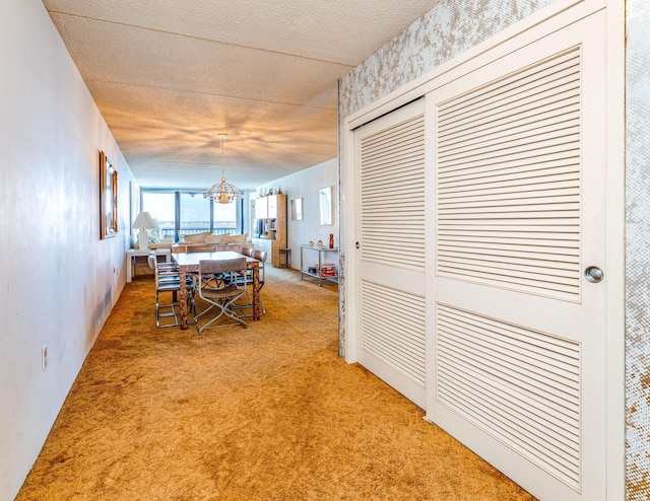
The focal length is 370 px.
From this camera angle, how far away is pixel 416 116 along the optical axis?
86.7 inches

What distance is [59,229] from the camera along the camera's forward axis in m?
2.20

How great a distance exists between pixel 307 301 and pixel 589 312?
4.21 m

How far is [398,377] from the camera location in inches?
96.0

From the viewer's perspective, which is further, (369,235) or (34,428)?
(369,235)

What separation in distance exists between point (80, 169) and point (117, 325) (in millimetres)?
1932

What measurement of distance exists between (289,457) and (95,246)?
9.71 ft

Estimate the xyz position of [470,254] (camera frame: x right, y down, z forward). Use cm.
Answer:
(72, 2, 183)

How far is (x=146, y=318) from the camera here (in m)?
4.34

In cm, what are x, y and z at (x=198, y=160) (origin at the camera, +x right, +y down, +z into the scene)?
(-232, -165, 675)

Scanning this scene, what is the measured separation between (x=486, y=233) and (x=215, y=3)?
185 centimetres

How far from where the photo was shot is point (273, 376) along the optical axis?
271cm

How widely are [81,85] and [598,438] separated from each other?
3884mm

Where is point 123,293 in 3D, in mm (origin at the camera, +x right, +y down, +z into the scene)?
(-3244, 695, 5918)

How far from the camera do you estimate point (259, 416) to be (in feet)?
7.05

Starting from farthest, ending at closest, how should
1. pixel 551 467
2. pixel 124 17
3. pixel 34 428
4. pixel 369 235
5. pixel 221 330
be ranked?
pixel 221 330, pixel 369 235, pixel 124 17, pixel 34 428, pixel 551 467

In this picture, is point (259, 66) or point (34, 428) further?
point (259, 66)

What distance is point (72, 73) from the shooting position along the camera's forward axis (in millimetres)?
2629

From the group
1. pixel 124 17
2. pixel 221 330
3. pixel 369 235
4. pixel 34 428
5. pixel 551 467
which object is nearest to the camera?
pixel 551 467

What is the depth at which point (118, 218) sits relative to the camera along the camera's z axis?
550 cm

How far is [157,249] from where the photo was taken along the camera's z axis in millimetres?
7547

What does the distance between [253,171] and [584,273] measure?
24.8ft

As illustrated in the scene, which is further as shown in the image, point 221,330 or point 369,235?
point 221,330
